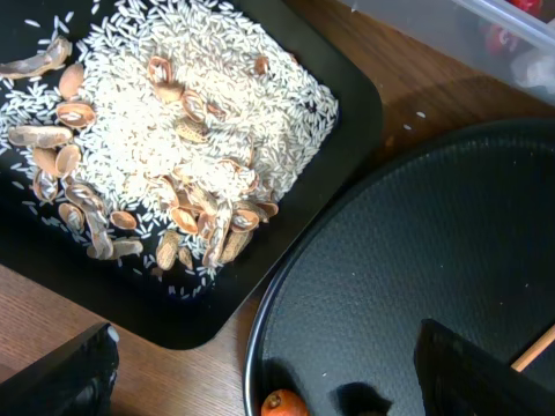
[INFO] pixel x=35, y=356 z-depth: 24.7 centimeters
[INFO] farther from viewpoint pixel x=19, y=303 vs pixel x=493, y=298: pixel x=493, y=298
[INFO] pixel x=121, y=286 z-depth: 23.4 centimeters
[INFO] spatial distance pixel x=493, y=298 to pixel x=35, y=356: 34.1 centimeters
